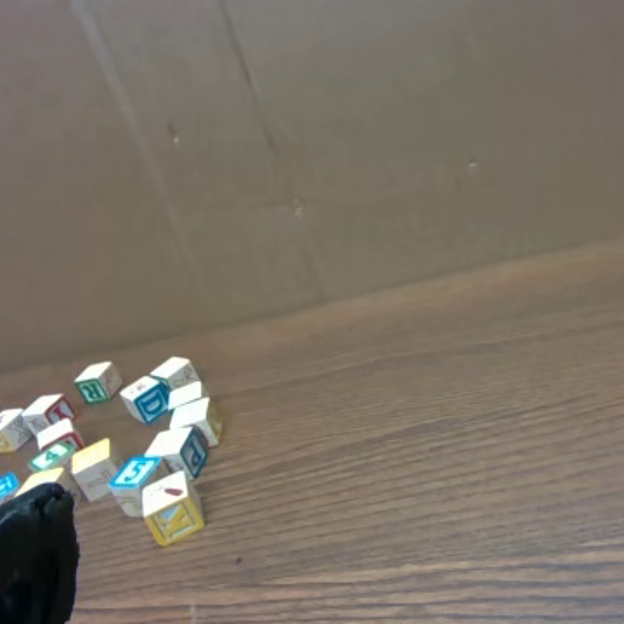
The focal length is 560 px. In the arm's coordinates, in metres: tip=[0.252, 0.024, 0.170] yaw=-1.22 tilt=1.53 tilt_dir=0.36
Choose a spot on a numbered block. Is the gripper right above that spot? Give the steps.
Numbered block: pixel (144, 468)
Going straight down, the gripper lands: below the picture
Error right in the picture ≈ -0.216 m
Error up in the picture ≈ 0.238 m
Picture right, in the arm's axes = (cos(yaw), sin(yaw)) = (cos(-1.22), sin(-1.22)) = (0.344, -0.939)
Picture up, in the arm's axes = (-sin(yaw), cos(yaw)) = (0.939, 0.344)
Move = error right × picture right + error up × picture up = -0.216 × (0.344, -0.939) + 0.238 × (0.939, 0.344) = (0.149, 0.285) m
New position = tip + move = (0.252, 0.024) + (0.149, 0.285) = (0.401, 0.309) m
Distance to move = √(0.149² + 0.285²) = 0.322 m
Lined up (within 0.02 m)? 0.322 ≥ 0.02, so no
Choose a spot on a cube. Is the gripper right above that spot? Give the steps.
Cube: pixel (172, 501)
Going straight down, the gripper lands: below the picture
Error right in the picture ≈ -0.182 m
Error up in the picture ≈ 0.199 m
Picture right, in the arm's axes = (cos(yaw), sin(yaw)) = (cos(-1.22), sin(-1.22)) = (0.344, -0.939)
Picture up, in the arm's axes = (-sin(yaw), cos(yaw)) = (0.939, 0.344)
Move = error right × picture right + error up × picture up = -0.182 × (0.344, -0.939) + 0.199 × (0.939, 0.344) = (0.124, 0.239) m
New position = tip + move = (0.252, 0.024) + (0.124, 0.239) = (0.376, 0.263) m
Distance to move = √(0.124² + 0.239²) = 0.269 m
Lined up (within 0.02 m)? 0.269 ≥ 0.02, so no
